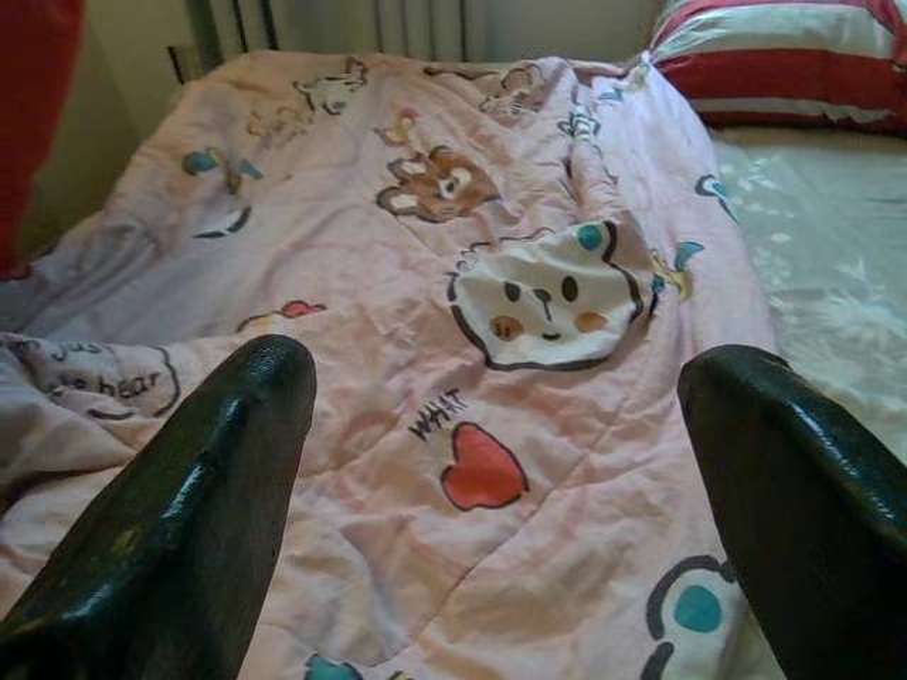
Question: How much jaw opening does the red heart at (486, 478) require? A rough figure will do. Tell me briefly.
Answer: It's about 6 cm across.

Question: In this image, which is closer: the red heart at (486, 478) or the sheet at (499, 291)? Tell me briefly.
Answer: the red heart

